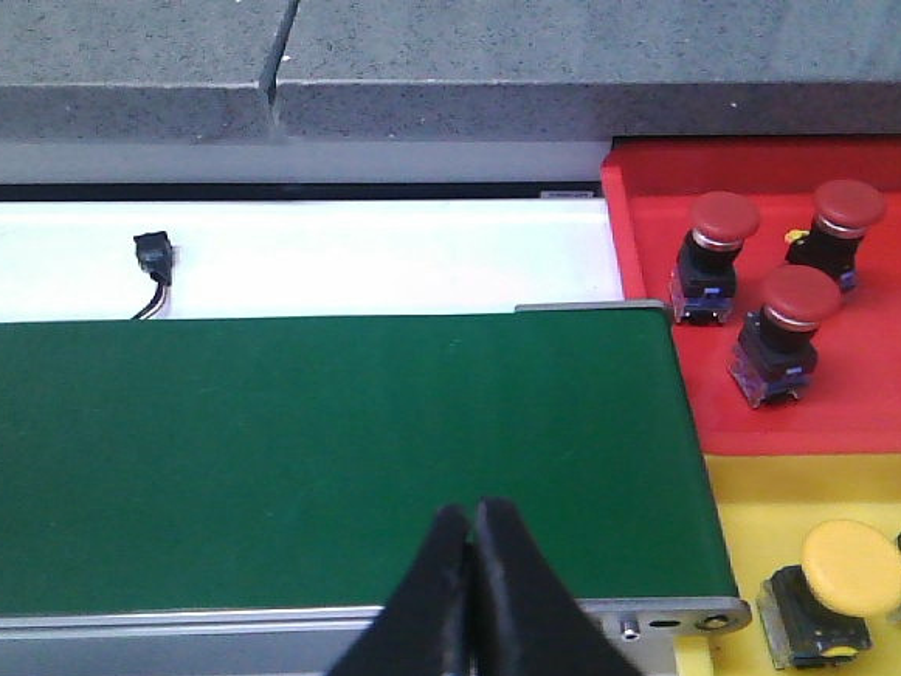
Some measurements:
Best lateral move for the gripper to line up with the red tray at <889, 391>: right.
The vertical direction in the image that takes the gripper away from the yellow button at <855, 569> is up.
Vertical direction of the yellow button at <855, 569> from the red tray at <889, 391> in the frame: down
